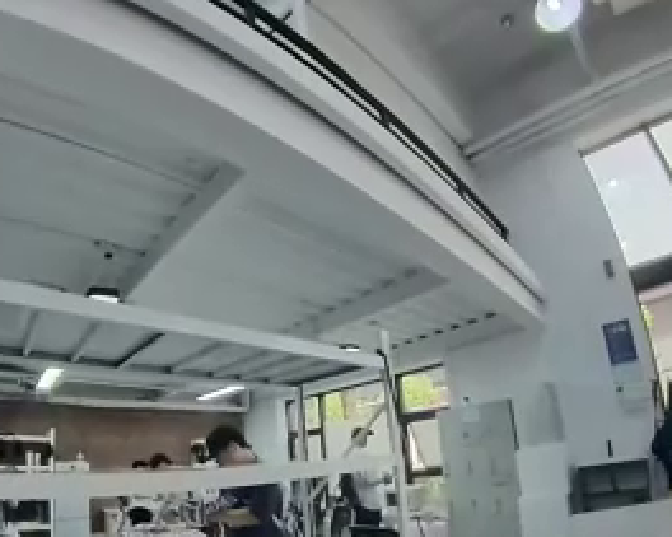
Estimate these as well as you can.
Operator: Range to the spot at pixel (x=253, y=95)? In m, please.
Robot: 1.51 meters.
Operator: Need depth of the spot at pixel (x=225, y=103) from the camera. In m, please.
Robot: 1.35 meters.
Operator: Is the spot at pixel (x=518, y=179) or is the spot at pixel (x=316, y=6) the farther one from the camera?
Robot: The spot at pixel (x=518, y=179).
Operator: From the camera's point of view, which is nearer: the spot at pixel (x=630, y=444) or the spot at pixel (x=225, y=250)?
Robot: The spot at pixel (x=225, y=250).
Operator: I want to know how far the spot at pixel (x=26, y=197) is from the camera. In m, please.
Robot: 1.77 meters.
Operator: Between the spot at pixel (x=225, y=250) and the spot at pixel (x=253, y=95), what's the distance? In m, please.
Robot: 1.35 meters.
